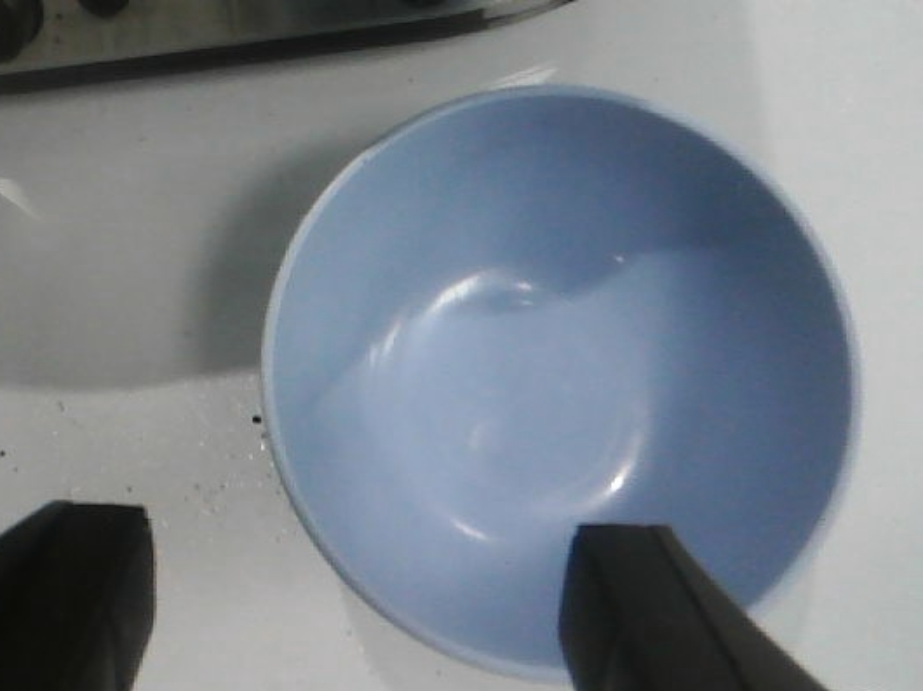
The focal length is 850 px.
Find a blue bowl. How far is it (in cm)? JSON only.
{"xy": [549, 321], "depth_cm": 25.6}
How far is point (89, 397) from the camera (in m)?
0.258
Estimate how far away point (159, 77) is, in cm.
27.7
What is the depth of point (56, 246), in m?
0.267
